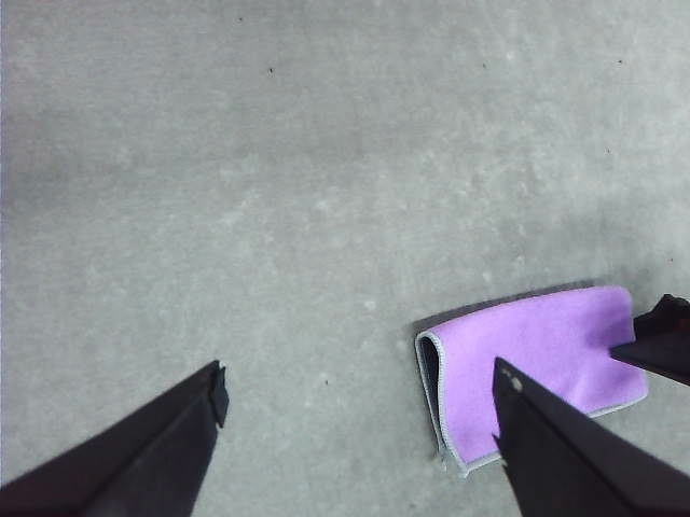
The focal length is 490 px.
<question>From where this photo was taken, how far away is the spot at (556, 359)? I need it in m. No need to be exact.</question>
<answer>0.46 m</answer>
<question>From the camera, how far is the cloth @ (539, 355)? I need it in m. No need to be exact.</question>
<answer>0.44 m</answer>
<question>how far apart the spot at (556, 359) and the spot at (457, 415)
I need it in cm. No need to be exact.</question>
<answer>13 cm</answer>
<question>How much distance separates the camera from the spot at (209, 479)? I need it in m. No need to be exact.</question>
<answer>0.32 m</answer>
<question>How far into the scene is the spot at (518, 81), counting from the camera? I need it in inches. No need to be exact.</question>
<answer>20 in</answer>
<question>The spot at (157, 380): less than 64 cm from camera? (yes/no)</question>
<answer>yes</answer>
